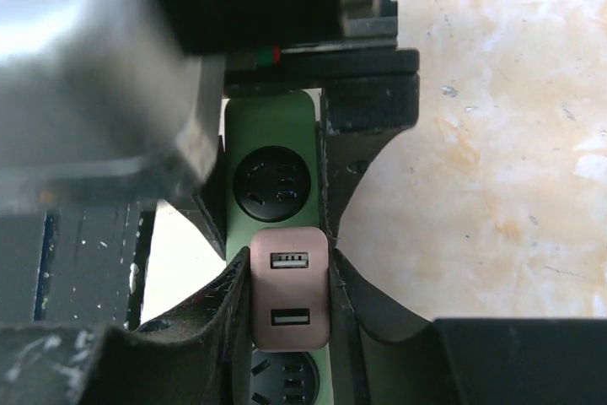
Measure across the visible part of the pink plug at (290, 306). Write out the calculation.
True size ≈ 3.9 cm
Edges: (288, 227), (292, 351)
Size in pixels = sqrt((292 - 288)^2 + (351 - 227)^2) = 124 px
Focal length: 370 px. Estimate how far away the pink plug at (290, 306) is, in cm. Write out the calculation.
Distance = focal length * true size / size in pixels = 370 * 3.9 / 124 = 11.6 cm
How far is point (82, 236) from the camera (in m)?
0.231
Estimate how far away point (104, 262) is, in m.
0.229
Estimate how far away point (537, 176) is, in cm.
19.9
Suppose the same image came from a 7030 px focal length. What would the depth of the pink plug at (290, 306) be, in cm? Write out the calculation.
Distance = focal length * true size / size in pixels = 7030 * 3.9 / 124 = 221.1 cm
